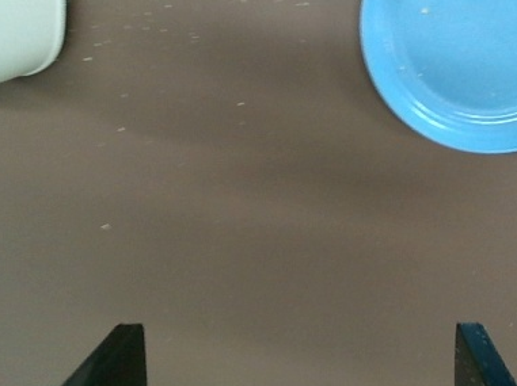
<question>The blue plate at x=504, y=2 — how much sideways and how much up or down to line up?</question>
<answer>Right by 13.4 cm / up by 14.1 cm.</answer>
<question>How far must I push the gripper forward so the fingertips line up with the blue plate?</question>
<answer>23.5 cm.</answer>
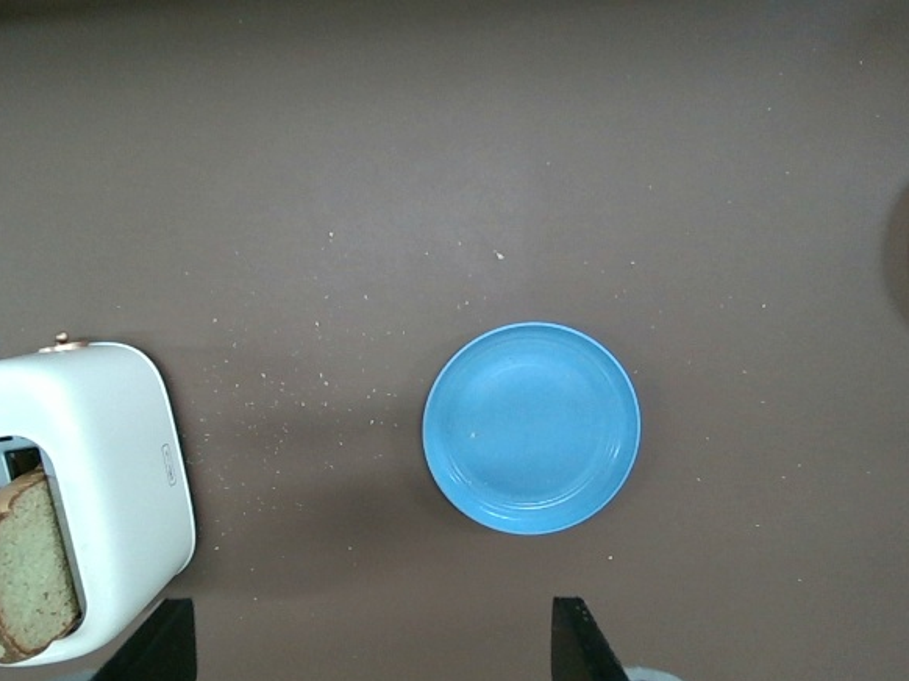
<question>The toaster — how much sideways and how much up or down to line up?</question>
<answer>Left by 22.5 cm / up by 1.9 cm.</answer>
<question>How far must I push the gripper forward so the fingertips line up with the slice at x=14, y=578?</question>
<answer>20.3 cm.</answer>
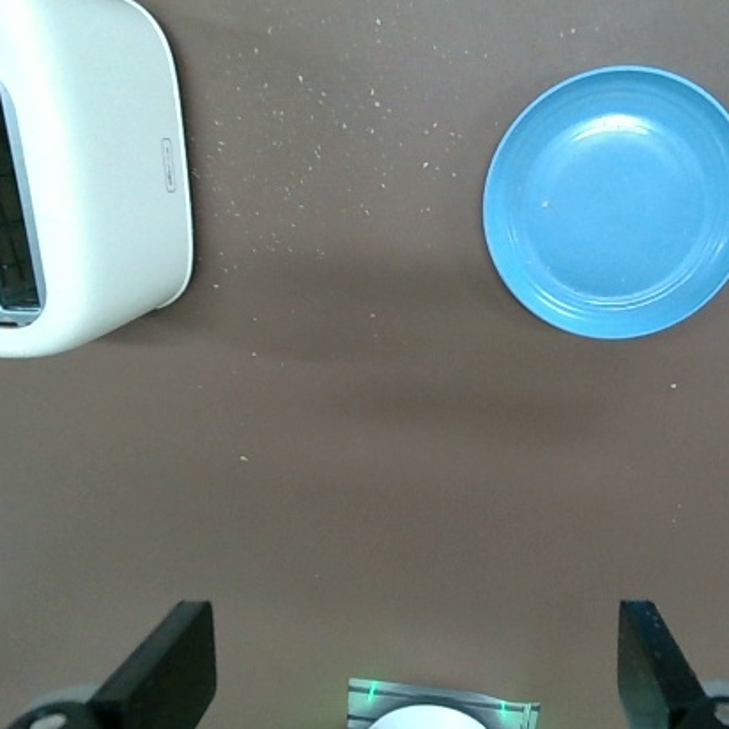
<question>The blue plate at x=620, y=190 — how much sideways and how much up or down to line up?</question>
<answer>Right by 12.8 cm / up by 15.5 cm.</answer>
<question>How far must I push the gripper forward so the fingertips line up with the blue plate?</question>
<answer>36.5 cm.</answer>
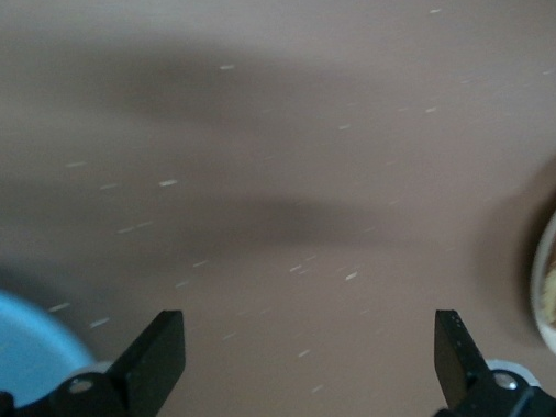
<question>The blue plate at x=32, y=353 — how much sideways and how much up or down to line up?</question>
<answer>Left by 14.9 cm / down by 4.5 cm.</answer>
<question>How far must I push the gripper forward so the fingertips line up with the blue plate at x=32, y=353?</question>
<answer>5.2 cm.</answer>
